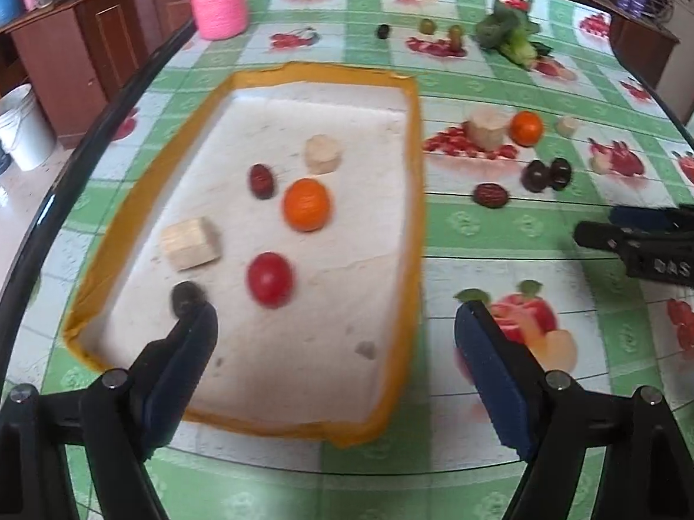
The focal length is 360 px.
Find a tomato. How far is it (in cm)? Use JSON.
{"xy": [269, 278], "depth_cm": 20.1}
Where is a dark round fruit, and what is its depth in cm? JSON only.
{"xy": [534, 180], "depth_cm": 27.2}
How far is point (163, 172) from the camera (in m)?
0.257
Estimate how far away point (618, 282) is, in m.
0.220
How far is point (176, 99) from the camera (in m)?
0.368
